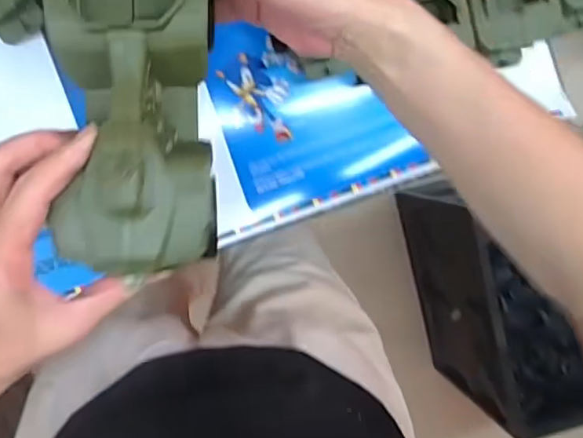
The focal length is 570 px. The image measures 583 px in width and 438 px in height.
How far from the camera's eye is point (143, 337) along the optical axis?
19.11 inches

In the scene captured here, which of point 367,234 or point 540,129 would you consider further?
point 367,234

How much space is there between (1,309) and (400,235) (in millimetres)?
1135

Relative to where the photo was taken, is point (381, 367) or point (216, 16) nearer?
point (216, 16)

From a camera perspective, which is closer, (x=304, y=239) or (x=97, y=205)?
(x=97, y=205)

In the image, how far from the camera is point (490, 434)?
124.0 centimetres

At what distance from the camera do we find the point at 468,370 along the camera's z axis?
120.4cm

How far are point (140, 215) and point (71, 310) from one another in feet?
0.21

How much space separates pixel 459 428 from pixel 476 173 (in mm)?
1098

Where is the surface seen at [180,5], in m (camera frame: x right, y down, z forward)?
(-0.052, -0.100, 0.258)

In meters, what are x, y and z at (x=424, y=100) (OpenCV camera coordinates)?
(0.066, -0.060, 0.298)

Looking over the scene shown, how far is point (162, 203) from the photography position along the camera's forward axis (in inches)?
10.31

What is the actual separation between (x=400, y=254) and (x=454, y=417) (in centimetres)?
35.3

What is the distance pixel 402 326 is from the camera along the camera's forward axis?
135.1 centimetres

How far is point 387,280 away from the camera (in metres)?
1.34

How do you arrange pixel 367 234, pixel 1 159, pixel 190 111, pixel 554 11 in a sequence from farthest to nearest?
1. pixel 367 234
2. pixel 554 11
3. pixel 190 111
4. pixel 1 159

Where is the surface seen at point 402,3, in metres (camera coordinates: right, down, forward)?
(0.052, -0.102, 0.277)

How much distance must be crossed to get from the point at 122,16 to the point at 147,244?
0.12 meters

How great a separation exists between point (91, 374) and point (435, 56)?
373 mm

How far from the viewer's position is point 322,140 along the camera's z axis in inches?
21.68

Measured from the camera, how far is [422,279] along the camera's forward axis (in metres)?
1.32

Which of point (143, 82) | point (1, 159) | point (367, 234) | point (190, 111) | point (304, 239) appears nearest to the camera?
point (1, 159)

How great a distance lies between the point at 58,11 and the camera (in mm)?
257
